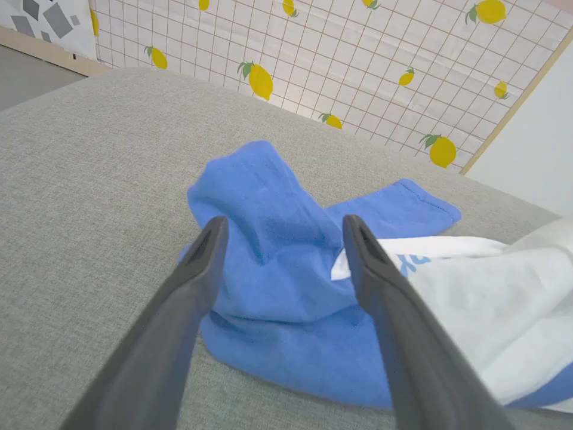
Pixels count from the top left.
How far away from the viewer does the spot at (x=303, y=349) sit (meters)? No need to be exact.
The depth is 0.15m.
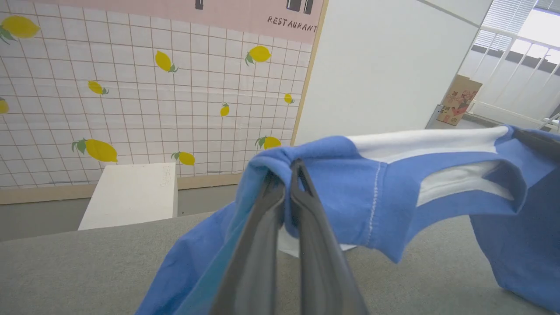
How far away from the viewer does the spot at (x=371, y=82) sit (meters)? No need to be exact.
The depth is 1.12m.
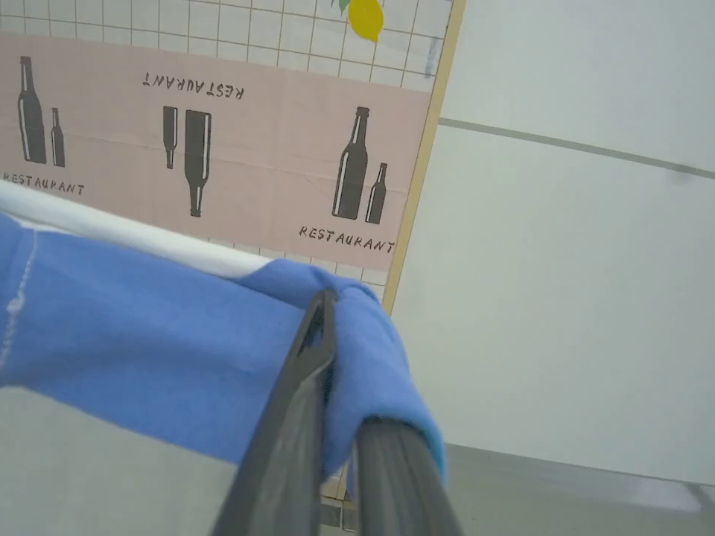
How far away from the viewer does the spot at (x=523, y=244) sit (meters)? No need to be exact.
The depth is 0.78m.
